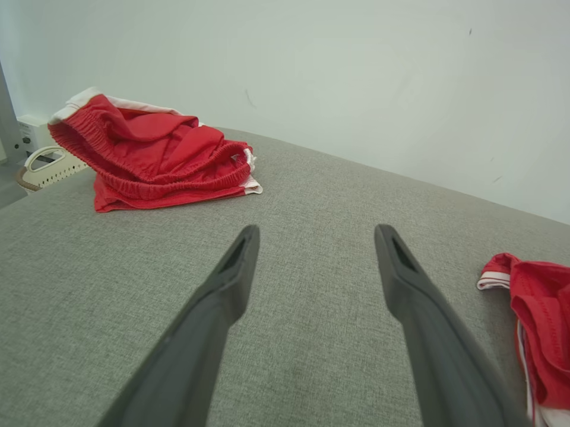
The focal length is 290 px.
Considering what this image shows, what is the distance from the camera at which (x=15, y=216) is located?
0.847 ft

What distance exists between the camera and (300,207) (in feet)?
0.97

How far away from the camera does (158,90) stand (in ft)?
2.15

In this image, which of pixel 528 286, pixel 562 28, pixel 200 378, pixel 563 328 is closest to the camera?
pixel 200 378

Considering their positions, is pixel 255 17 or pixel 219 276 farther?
pixel 255 17

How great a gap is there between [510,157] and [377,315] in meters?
0.54

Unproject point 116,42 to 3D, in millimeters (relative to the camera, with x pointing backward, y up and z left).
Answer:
(-630, 366, 359)

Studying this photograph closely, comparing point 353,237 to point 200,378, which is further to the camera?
point 353,237

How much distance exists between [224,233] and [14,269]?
14.4 centimetres

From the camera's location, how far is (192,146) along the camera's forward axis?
309 millimetres

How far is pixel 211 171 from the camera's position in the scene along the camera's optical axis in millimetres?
302

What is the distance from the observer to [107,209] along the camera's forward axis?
26.3cm

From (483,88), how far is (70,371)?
2.171 feet

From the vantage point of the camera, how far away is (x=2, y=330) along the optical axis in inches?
7.05

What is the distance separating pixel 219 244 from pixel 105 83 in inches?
25.64

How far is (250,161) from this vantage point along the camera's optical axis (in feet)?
0.95

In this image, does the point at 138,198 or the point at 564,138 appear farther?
the point at 564,138

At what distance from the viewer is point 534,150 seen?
51.5cm

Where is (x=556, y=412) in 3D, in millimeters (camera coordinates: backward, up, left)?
(-152, -118, -159)

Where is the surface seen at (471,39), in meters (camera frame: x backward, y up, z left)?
(-0.465, 0.306, -0.326)

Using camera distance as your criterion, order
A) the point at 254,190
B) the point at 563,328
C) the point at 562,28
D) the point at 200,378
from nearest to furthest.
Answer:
the point at 200,378 < the point at 563,328 < the point at 254,190 < the point at 562,28

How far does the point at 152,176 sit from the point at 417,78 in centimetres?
48.7

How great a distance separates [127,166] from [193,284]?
126mm
